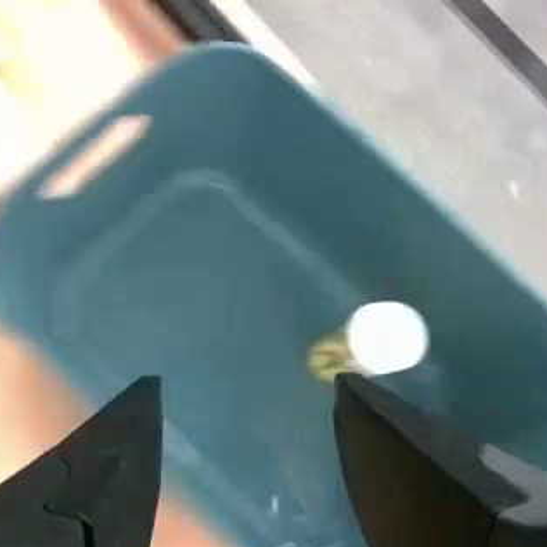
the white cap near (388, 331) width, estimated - 0.03 m
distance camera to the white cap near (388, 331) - 0.20 m
